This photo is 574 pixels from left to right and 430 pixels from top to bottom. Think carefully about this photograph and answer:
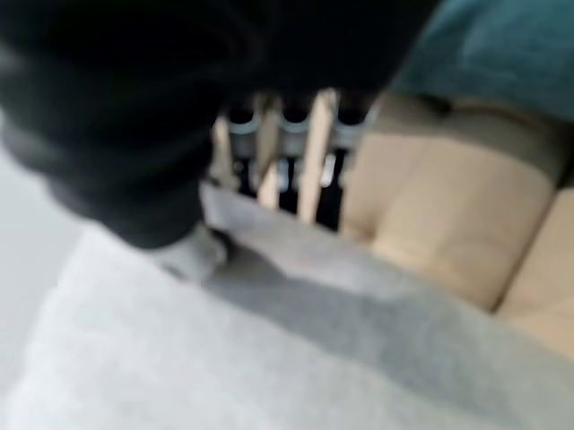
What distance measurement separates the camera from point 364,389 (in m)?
0.115

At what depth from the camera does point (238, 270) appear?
0.116 meters

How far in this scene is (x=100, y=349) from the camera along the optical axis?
0.121m

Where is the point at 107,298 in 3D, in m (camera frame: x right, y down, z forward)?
(-0.074, 0.031, 0.126)

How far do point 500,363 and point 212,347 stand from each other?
123mm

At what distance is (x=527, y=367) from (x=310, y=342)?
0.096 meters

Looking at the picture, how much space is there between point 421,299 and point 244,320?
0.081 meters

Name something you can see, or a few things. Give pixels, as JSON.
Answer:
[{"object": "grey cushion", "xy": [270, 349]}]

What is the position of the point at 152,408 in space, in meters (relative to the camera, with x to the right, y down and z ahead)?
(-0.048, 0.071, 0.112)

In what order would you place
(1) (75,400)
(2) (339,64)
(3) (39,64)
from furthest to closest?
(1) (75,400) > (2) (339,64) > (3) (39,64)

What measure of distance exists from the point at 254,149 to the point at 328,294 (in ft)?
0.231

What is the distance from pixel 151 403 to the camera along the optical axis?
0.113 m

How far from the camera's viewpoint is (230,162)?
0.128m

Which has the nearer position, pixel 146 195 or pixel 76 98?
pixel 76 98

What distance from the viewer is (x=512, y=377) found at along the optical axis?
4.71 inches

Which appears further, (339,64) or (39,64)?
(339,64)

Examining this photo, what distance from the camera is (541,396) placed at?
0.384 ft

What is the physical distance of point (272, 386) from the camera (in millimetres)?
109
